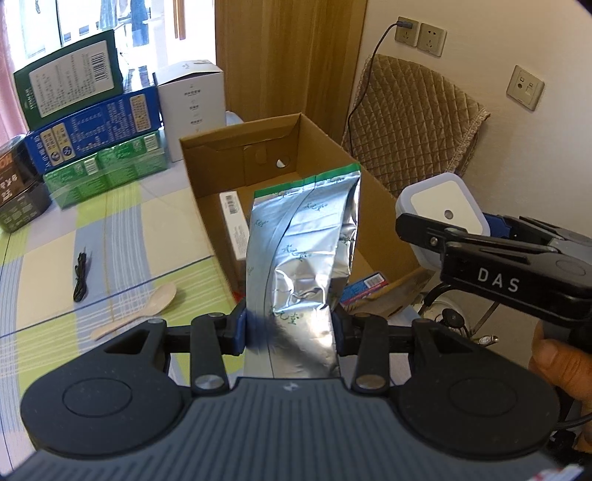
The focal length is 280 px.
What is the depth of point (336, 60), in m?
0.747
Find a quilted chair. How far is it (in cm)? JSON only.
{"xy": [414, 121], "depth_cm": 65.3}
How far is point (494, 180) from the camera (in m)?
0.570
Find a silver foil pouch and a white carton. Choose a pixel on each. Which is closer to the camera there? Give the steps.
Silver foil pouch: pixel (303, 251), depth ≈ 12.1 cm
White carton: pixel (233, 225), depth ≈ 33.7 cm
Depths: 12.1 < 33.7
Closer to the camera: silver foil pouch
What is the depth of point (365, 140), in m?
0.826
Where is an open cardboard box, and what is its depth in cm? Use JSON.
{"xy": [207, 155], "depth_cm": 40.7}
